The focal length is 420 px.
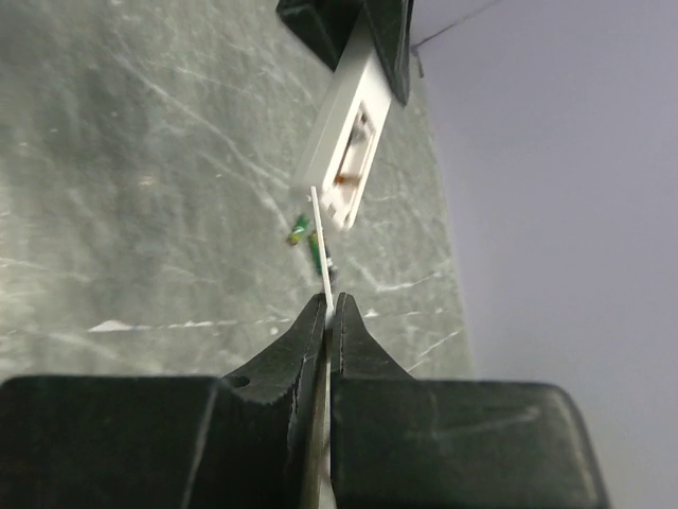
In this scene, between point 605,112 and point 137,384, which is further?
point 605,112

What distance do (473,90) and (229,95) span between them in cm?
55.8

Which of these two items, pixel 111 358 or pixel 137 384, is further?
pixel 111 358

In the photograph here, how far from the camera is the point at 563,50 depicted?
0.70 meters

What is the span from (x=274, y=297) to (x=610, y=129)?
59.4 cm

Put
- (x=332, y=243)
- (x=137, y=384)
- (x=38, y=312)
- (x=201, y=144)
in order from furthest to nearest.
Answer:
(x=332, y=243)
(x=201, y=144)
(x=38, y=312)
(x=137, y=384)

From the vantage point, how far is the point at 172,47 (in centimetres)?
34.5

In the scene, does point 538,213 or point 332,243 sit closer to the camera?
point 332,243

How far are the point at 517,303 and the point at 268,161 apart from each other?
0.51 m

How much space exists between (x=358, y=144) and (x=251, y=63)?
0.27 meters

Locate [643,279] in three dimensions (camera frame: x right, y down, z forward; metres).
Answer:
(0.434, 0.040, 0.604)

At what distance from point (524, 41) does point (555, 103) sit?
0.13 m

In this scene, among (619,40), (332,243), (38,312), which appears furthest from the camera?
(619,40)

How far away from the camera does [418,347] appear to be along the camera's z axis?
58.0 cm

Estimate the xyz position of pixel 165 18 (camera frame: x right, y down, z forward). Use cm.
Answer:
(-15.2, -19.6, 34.5)

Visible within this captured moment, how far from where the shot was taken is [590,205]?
65.4 cm

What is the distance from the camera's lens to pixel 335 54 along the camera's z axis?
23.0cm

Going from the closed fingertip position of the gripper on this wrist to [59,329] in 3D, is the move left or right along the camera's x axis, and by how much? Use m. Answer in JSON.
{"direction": "left", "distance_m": 0.159}

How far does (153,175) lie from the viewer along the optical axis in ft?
1.00

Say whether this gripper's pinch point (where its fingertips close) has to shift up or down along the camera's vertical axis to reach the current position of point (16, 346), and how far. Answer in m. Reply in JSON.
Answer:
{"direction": "down", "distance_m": 0.031}

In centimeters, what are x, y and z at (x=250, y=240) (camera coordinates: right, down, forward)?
(-8.6, -1.1, 37.0)

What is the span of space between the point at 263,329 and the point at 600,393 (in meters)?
0.55

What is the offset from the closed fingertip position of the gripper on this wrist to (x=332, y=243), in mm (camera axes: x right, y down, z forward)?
(-12, -28, 319)

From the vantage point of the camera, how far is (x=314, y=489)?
3.23 inches

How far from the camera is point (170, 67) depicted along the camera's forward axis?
0.34 meters

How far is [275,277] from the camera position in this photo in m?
0.39

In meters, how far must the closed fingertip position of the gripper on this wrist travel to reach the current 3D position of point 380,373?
0.07
